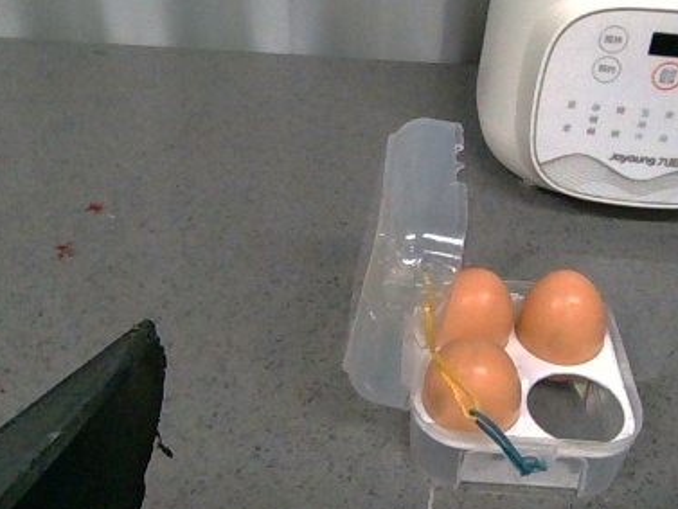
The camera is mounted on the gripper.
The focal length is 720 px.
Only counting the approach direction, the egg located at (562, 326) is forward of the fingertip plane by 17.5 cm.
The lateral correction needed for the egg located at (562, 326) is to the right.
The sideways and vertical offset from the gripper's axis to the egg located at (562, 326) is 6.9 cm right and 14.4 cm down.
